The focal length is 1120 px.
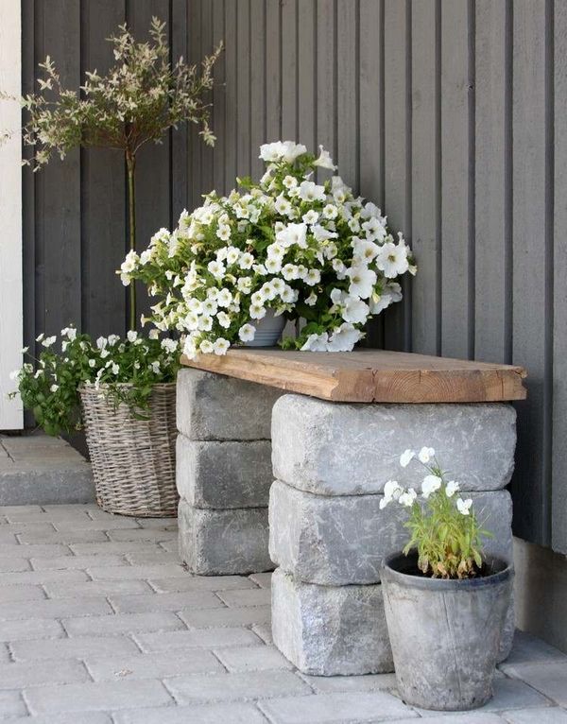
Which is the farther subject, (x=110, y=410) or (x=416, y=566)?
(x=110, y=410)

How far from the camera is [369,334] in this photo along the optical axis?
378 cm

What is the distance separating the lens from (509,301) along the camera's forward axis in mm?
2943

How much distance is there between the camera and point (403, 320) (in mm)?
3541

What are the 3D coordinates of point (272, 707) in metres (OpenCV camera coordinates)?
(-0.02, 0.77, 2.51)

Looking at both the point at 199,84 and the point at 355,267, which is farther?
the point at 199,84

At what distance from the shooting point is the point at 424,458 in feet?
8.39

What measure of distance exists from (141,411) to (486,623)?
232 cm

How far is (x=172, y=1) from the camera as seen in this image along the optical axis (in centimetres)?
586

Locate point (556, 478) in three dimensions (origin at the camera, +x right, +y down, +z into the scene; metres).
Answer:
(0.68, 0.29, 2.78)

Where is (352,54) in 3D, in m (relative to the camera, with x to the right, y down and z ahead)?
(0.23, -1.05, 3.81)

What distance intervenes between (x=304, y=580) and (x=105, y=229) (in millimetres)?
3519

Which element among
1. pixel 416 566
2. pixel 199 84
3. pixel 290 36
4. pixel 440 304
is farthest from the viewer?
pixel 199 84

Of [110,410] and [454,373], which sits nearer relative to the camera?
[454,373]

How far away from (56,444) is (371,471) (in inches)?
126

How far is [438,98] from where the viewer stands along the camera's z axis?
3.26 meters

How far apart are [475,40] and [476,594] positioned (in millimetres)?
1527

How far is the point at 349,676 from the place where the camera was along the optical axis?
2.73 metres

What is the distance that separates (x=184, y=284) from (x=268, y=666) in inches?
50.6

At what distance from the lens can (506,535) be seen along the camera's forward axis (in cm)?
278

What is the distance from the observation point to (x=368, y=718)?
2449mm

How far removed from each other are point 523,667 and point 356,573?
0.49 metres

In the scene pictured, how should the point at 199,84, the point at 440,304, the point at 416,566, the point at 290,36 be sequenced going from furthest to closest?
the point at 199,84 → the point at 290,36 → the point at 440,304 → the point at 416,566
